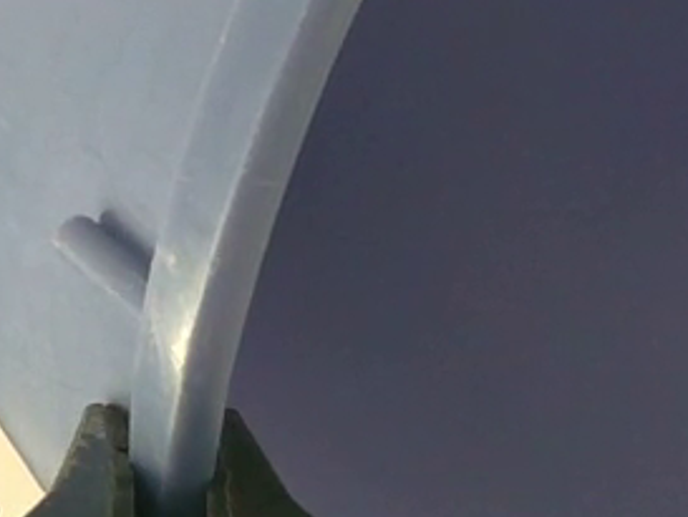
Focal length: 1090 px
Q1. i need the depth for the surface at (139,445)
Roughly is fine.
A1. 12 centimeters

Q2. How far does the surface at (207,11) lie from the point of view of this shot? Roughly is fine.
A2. 11 centimeters

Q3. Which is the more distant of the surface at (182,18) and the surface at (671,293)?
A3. the surface at (671,293)

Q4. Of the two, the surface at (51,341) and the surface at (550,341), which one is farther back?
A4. the surface at (550,341)

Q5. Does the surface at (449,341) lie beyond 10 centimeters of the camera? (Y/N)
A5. Y

